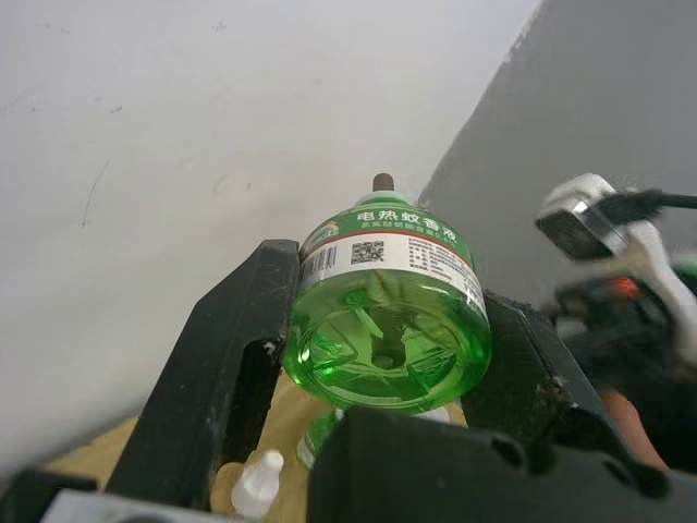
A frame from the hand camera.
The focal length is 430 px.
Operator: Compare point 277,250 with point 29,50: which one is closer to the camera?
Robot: point 277,250
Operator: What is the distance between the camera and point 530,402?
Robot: approx. 2.8 inches
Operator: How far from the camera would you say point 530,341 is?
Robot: approx. 3.0 inches
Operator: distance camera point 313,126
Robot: approx. 15.7 inches
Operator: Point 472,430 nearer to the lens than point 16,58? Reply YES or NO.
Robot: YES
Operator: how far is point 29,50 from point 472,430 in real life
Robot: approx. 9.7 inches
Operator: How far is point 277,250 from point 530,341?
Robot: approx. 2.0 inches
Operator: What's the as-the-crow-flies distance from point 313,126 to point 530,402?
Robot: approx. 14.4 inches
